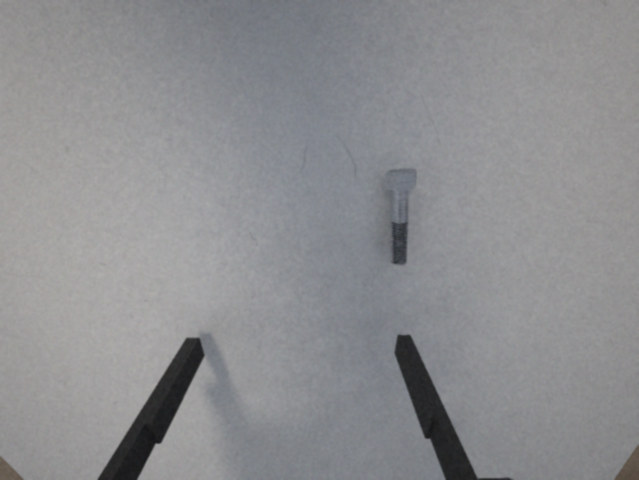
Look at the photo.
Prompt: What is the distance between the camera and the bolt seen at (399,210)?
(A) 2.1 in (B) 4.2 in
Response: B

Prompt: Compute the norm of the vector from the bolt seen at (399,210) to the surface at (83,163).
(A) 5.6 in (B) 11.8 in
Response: A

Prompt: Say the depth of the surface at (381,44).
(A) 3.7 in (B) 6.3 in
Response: A

